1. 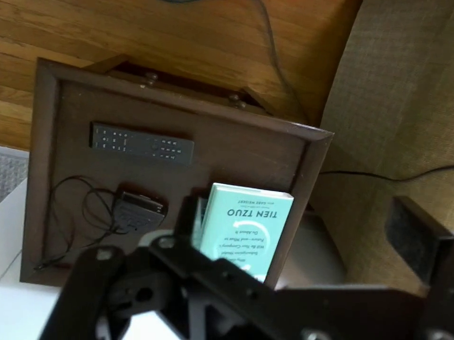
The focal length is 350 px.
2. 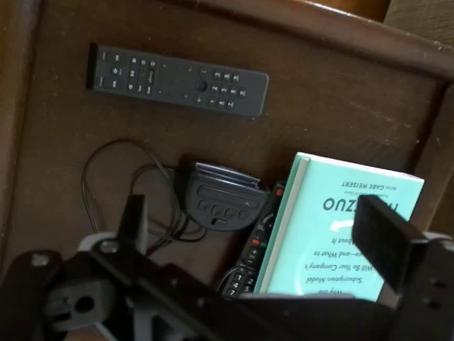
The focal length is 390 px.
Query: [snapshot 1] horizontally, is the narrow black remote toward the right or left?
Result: left
